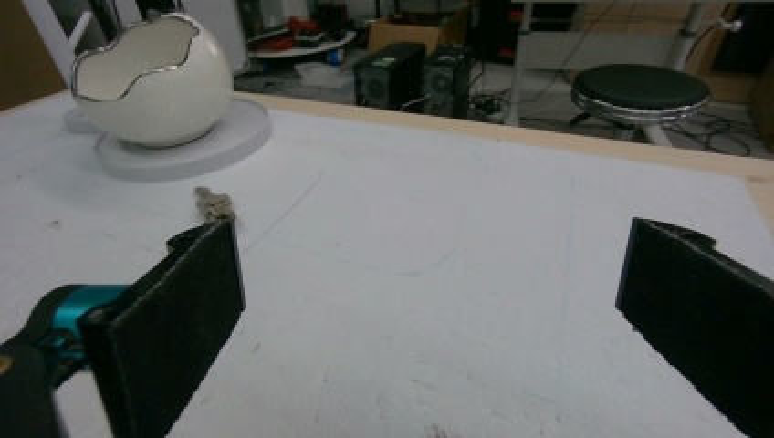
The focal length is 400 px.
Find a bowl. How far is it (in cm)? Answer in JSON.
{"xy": [150, 81], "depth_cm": 31.5}
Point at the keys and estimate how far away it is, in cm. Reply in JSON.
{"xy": [212, 205], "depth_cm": 29.9}
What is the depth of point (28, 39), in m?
1.555
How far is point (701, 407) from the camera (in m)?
0.176
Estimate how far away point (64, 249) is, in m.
0.279
